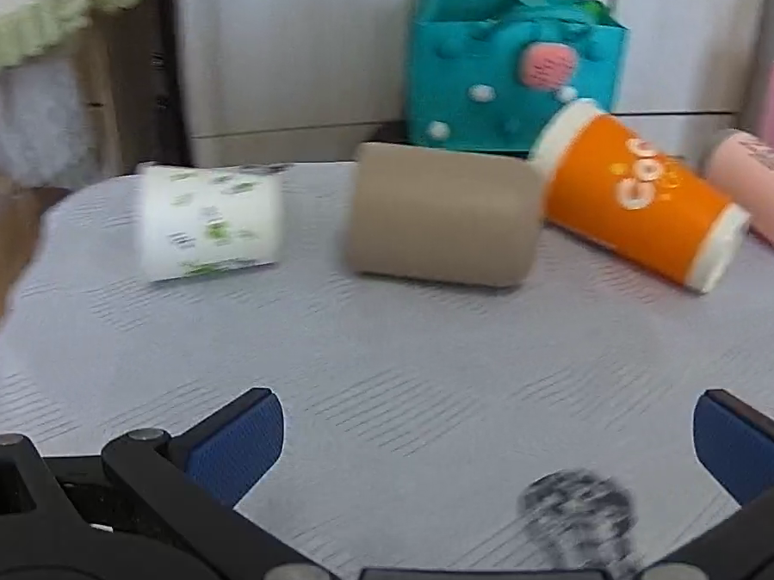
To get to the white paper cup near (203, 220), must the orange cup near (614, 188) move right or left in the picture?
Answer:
Left
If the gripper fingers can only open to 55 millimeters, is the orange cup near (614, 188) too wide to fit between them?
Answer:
Yes
